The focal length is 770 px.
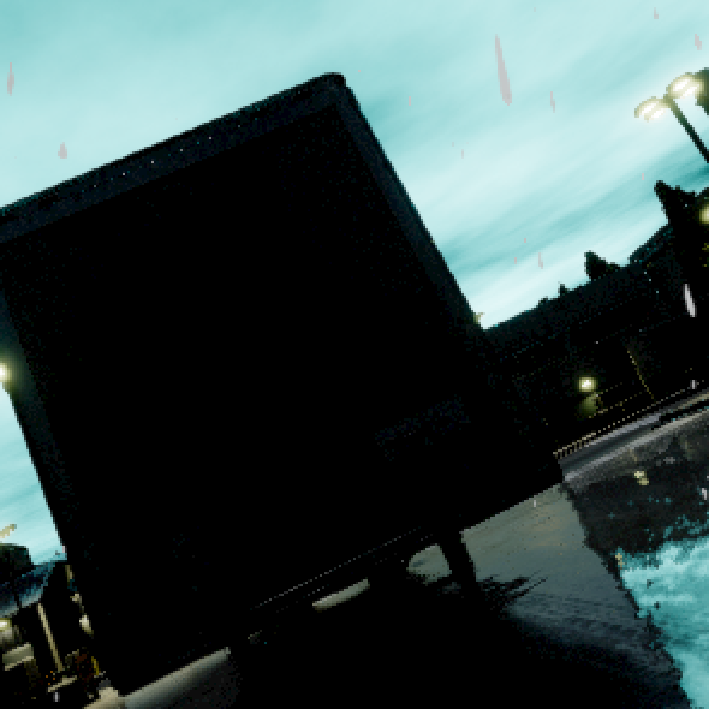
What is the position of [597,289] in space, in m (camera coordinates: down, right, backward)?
(-5.28, 18.62, -61.22)

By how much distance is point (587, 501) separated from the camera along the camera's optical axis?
1538 centimetres

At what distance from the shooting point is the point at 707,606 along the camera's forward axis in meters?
5.44

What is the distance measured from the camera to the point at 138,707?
45.3ft

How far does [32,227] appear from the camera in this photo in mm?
4508

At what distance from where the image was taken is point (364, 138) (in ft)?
15.7

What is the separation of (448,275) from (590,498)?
12139 mm

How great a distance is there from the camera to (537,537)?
44.4 ft

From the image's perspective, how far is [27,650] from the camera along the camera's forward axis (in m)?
52.6

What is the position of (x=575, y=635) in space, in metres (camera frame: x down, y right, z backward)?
(2.16, 1.69, -6.26)

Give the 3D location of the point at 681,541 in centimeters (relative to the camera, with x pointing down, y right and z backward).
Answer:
(178, 313, -783)

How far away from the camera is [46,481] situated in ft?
13.8

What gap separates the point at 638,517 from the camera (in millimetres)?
10504
